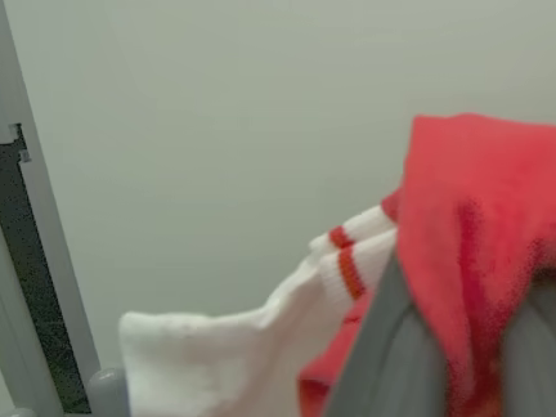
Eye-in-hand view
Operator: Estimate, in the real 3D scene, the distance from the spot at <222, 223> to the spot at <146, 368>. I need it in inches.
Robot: 20.4
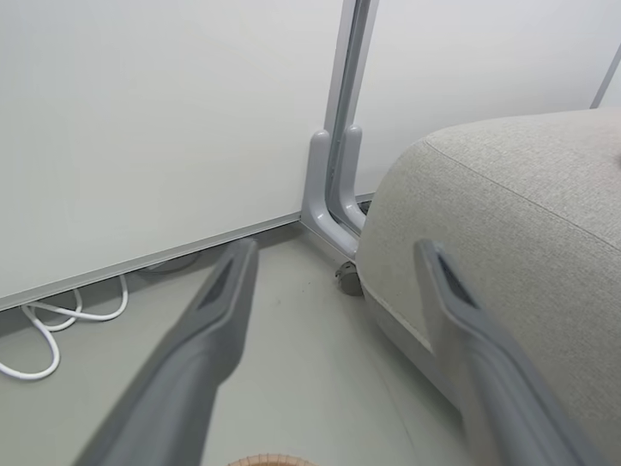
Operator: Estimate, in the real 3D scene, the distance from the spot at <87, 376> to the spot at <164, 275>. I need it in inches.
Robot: 8.2
